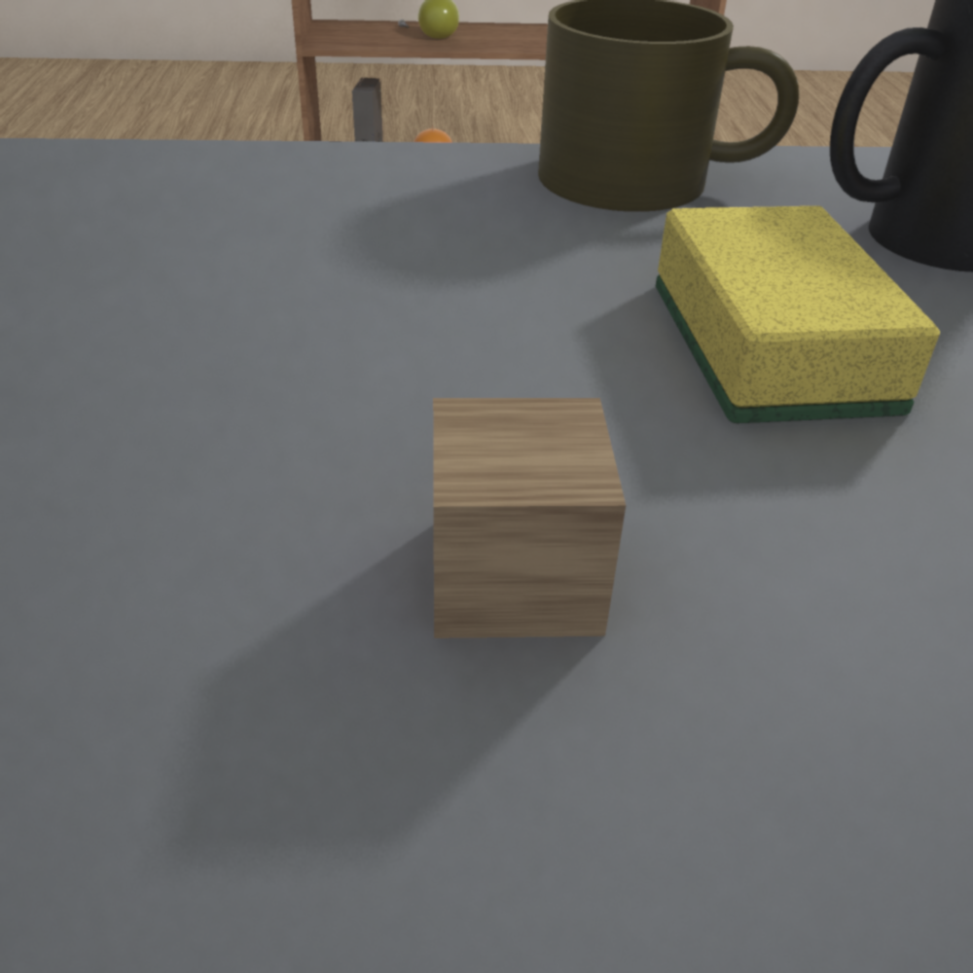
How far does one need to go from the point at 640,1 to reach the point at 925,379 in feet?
0.834

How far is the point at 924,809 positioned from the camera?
0.699 feet

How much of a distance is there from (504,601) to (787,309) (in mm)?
151

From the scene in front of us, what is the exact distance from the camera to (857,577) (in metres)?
0.270

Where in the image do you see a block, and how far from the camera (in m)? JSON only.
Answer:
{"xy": [523, 518], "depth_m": 0.223}

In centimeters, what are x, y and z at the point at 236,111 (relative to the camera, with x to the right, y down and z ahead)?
(-76.2, -114.5, 292.9)

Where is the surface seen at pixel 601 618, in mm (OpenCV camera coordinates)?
(30, 34, 246)

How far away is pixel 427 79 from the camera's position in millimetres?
3238

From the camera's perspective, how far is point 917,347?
0.315 metres

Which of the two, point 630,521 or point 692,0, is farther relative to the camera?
point 692,0

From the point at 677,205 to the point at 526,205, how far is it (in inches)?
2.91

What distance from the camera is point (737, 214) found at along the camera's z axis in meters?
0.378

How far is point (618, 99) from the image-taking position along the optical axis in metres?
0.431

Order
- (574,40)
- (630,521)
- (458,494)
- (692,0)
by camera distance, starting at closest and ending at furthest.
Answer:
(458,494)
(630,521)
(574,40)
(692,0)

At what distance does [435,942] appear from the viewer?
0.187 meters

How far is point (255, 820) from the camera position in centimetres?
20.6

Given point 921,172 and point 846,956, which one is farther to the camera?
point 921,172

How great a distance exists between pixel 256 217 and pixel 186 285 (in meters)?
0.070
